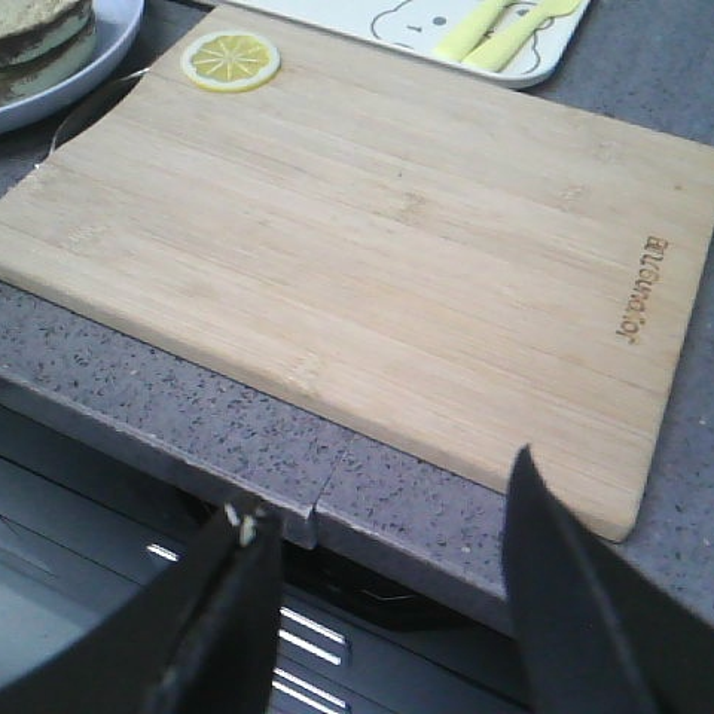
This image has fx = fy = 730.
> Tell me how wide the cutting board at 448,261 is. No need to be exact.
32 cm.
